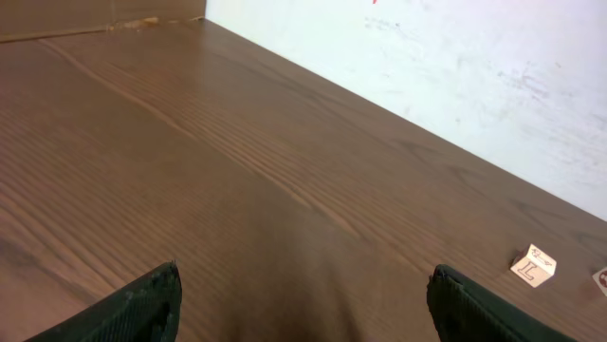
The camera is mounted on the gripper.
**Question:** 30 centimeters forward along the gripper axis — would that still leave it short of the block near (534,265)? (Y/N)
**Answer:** N.

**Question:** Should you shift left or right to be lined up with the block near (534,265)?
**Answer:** Right.

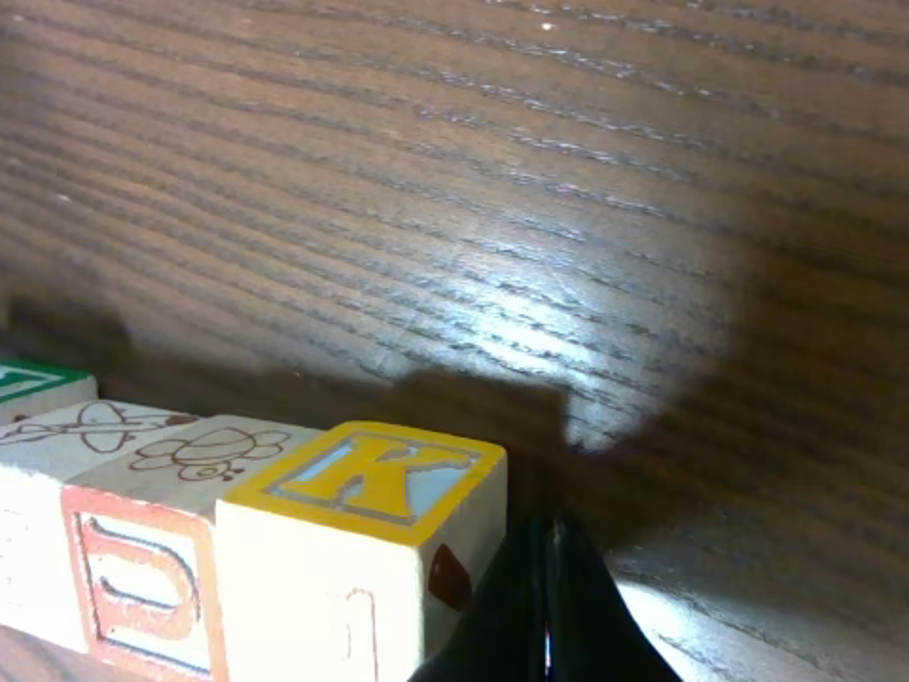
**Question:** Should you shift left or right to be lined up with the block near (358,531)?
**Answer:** Left.

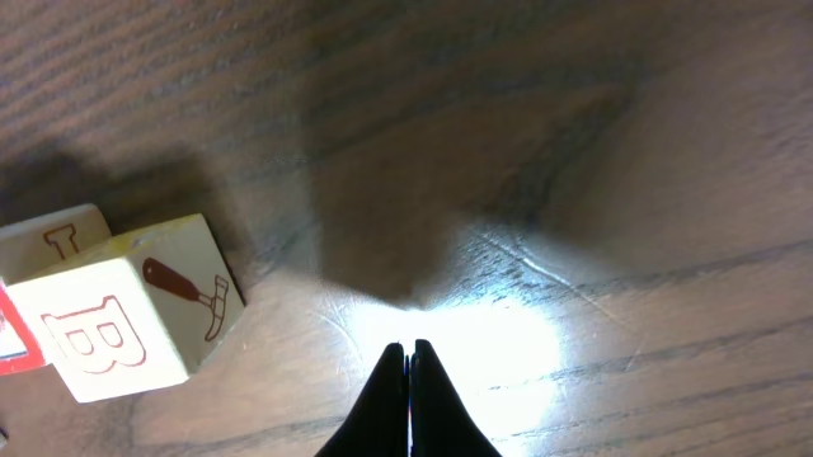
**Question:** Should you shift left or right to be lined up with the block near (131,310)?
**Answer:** Left.

